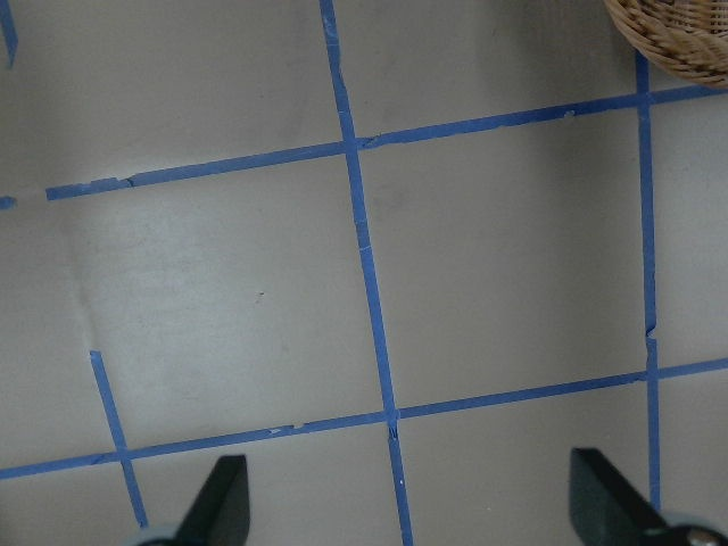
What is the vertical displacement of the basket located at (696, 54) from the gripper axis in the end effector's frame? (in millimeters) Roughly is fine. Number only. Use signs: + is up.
184
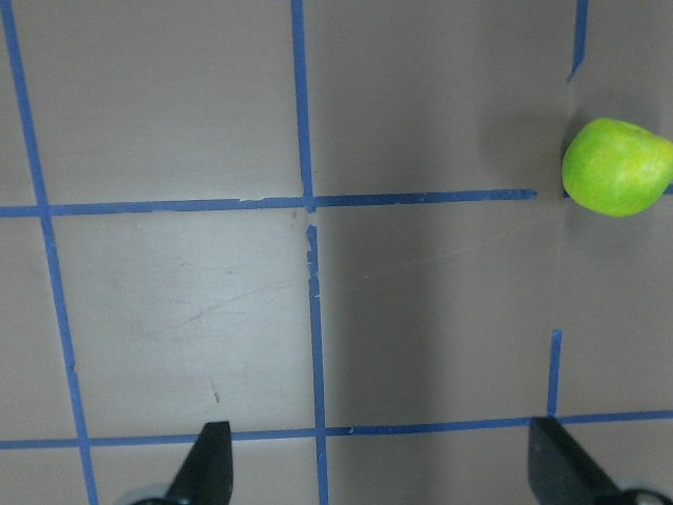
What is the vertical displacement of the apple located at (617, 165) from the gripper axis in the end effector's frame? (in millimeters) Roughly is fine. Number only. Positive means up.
101
